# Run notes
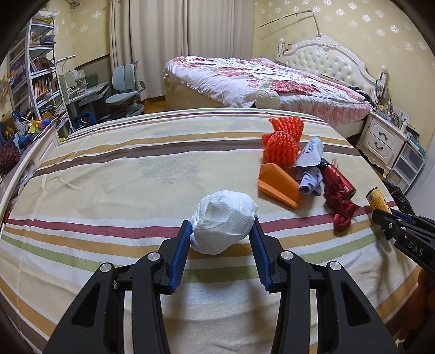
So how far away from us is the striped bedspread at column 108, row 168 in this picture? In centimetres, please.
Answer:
20.8 cm
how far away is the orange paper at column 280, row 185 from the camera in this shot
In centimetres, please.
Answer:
17.2 cm
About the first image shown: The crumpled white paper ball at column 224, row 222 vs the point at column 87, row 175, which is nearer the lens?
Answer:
the crumpled white paper ball at column 224, row 222
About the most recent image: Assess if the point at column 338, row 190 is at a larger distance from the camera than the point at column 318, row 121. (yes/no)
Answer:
no
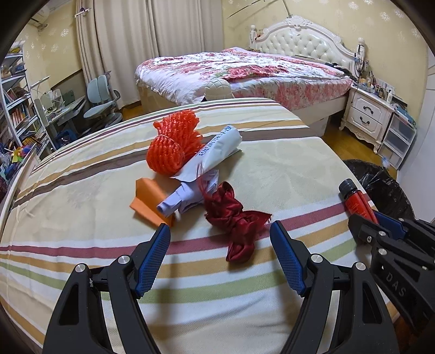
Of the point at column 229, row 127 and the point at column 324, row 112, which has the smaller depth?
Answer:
the point at column 229, row 127
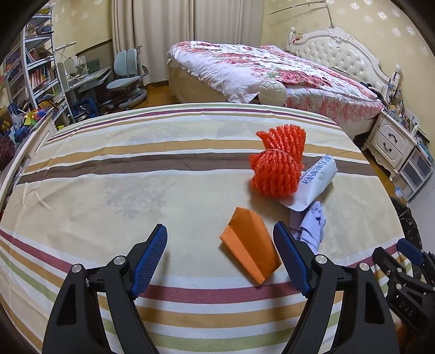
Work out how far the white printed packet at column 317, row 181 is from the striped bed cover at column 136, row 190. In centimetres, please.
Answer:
18.5 cm
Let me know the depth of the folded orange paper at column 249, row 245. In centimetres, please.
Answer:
11.5 cm
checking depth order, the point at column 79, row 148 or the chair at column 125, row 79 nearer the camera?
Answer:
the point at column 79, row 148
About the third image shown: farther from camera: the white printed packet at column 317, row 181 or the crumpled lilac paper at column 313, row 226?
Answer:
the white printed packet
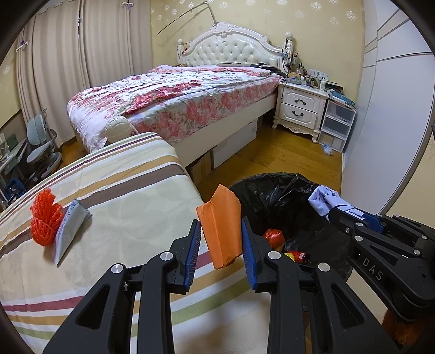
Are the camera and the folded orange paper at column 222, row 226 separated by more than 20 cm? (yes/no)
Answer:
no
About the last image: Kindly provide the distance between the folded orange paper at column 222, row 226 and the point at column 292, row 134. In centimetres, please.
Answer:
184.7 cm
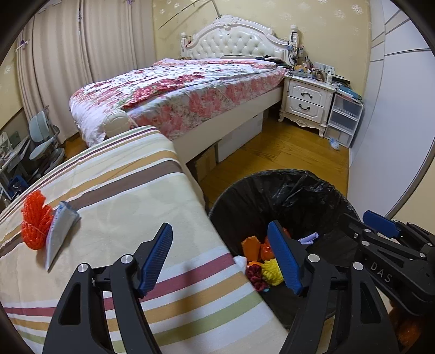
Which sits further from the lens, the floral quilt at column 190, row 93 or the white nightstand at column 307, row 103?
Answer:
the white nightstand
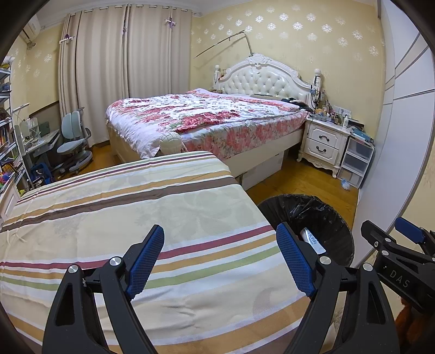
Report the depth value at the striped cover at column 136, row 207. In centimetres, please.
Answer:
27.8 cm
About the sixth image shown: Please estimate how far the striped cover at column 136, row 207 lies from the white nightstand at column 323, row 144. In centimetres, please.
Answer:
184.7 cm
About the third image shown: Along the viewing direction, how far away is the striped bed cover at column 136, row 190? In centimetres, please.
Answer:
16.3 cm
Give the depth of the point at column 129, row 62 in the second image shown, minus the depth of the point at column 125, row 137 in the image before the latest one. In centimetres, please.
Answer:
145.4 cm
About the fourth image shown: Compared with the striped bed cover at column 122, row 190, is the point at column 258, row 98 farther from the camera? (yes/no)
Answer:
yes
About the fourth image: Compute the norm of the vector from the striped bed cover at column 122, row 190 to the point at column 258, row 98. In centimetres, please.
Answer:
131.6 cm
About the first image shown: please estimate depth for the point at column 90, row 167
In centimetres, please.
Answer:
21.2 cm
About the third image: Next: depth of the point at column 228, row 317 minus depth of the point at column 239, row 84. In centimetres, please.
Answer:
-40.4 cm
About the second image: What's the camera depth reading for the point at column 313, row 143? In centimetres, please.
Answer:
21.7 cm
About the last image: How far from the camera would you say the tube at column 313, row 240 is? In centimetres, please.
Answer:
37.5 cm
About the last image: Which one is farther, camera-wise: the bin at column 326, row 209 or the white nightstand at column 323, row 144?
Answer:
the white nightstand
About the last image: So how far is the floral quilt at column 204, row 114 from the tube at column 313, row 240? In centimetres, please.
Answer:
79.2 cm
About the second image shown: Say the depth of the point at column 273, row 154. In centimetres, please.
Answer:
20.0 cm
